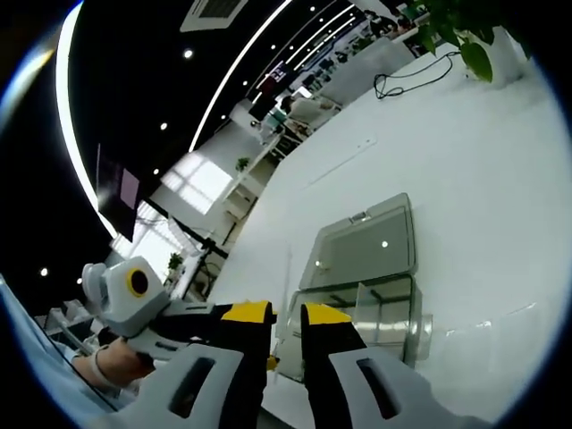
Input: Estimate the camera's range to point (270,107). Measure in inches.
Output: ~125.3 inches
Input: Less than 90 inches between the lens and point (145,251)? Answer yes or no.
Output: No
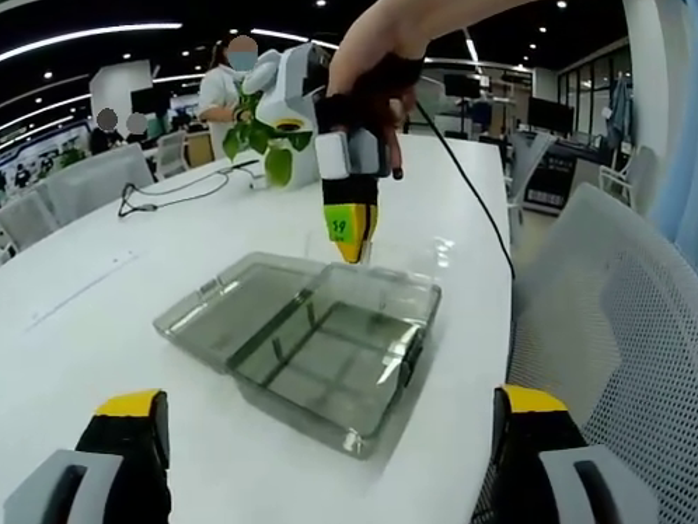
Input: Estimate the camera's range to point (456,444). Measure in inches.
Output: ~6.8 inches
Input: Less than 39 inches between the lens and point (177,135)? Answer yes or no.
Output: No
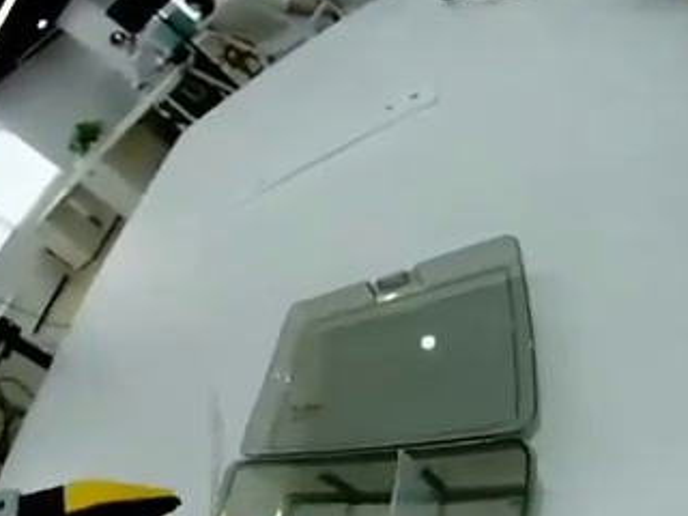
Input: Estimate the camera's range to point (168,471). Measure in inches.
Output: ~12.3 inches
Input: Less than 60 inches between the lens and point (110,147)? Answer yes or no.
Output: No
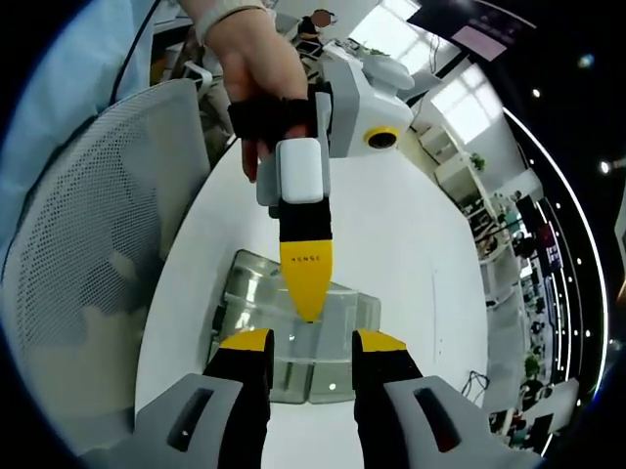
Input: Estimate the camera's range to point (341,231). Measure in inches.
Output: ~14.7 inches
Input: Less than 6 inches between the lens and point (317,360)? Answer yes or no.
Output: No
